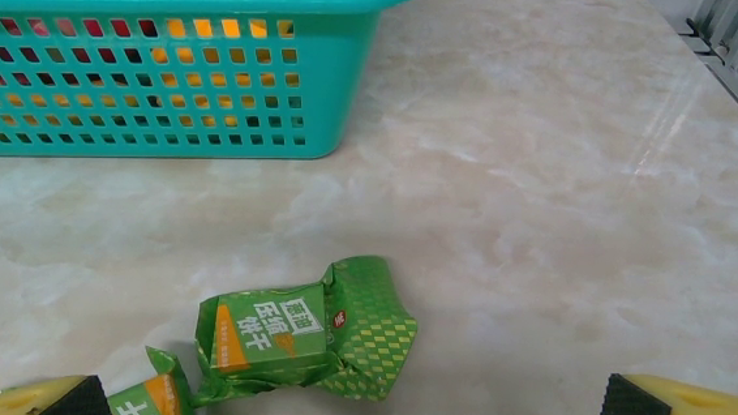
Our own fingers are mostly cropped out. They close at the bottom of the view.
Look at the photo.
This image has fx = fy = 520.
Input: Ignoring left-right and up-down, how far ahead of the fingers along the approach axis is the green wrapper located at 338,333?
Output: About 7.8 cm.
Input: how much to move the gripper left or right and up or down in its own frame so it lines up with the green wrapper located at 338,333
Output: Left: 0.6 cm; down: 4.9 cm.
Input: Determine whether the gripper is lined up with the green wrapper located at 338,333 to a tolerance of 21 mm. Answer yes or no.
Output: No.
